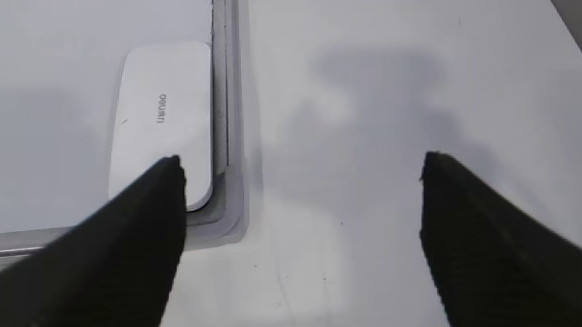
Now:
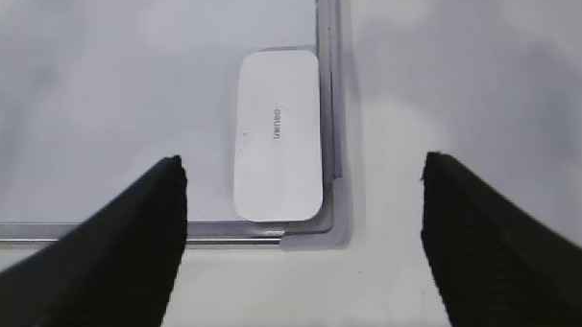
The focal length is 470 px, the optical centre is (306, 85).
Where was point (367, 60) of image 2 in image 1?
[265, 57]
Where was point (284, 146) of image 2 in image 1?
[169, 130]
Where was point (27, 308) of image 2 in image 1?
on the gripper
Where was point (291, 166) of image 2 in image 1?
[175, 150]
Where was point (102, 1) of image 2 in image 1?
out of view
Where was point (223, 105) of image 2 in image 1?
[106, 105]
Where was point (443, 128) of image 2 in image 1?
[342, 114]
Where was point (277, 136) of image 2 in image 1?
[161, 120]
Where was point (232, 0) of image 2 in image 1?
[123, 5]
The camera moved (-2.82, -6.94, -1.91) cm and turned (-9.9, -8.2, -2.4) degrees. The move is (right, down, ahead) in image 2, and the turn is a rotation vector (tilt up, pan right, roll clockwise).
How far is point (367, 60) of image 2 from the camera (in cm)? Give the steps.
Same point in image 1: (265, 57)
Lens distortion: small
With the camera's turn undone = (265, 57) rotated by (9.9, 8.2, 2.4) degrees = (335, -26)
Disparity in y = -26 - 60 = -86 px
Pixels from centre = -26 - 85 = -111 px
Depth = (focal length · move down - pixels from centre · move ahead) / disparity = (470 · (-6.94) - (-111) · (-1.91)) / (-86) = (-3261.8 - 212.01) / (-86) = -3473.81 / (-86) = 40.4 cm
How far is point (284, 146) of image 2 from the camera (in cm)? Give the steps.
Same point in image 1: (169, 130)
Lens distortion: small
With the camera's turn undone = (169, 130) rotated by (9.9, 8.2, 2.4) degrees = (240, 44)
Disparity in y = 44 - 146 = -102 px
Pixels from centre = 44 - 85 = -41 px
Depth = (focal length · move down - pixels from centre · move ahead) / disparity = (470 · (-6.94) - (-41) · (-1.91)) / (-102) = (-3261.8 - 78.31) / (-102) = -3340.11 / (-102) = 32.7 cm
